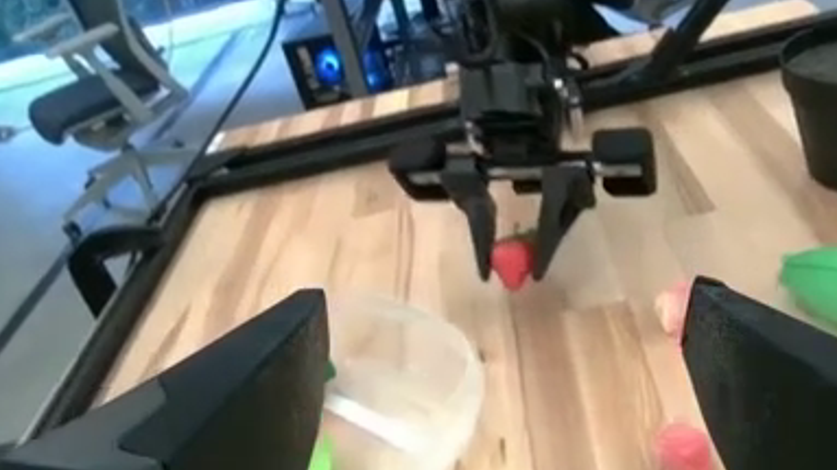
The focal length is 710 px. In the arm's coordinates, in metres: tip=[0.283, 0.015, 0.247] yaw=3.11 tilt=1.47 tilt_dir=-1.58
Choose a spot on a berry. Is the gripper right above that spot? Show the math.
Berry: pixel (510, 256)
Going straight down, the gripper lands: below the picture
Error right in the picture ≈ -0.005 m
Error up in the picture ≈ 0.319 m
Picture right, in the arm's axes = (cos(yaw), sin(yaw)) = (cos(3.11), sin(3.11)) = (-1.000, 0.032)
Picture up, in the arm's axes = (-sin(yaw), cos(yaw)) = (-0.032, -1.000)
Move = error right * picture right + error up * picture up = -0.005 * (-1.000, 0.032) + 0.319 * (-0.032, -1.000) = (-0.005, -0.319) m
Target = tip + move = (0.283, 0.015) + (-0.005, -0.319) = (0.278, -0.304) m
Length of the move = sqrt((-0.005)^2 + (-0.319)^2) = 0.319 m
Lined up (within 0.02 m)? 0.319 >= 0.02, so no
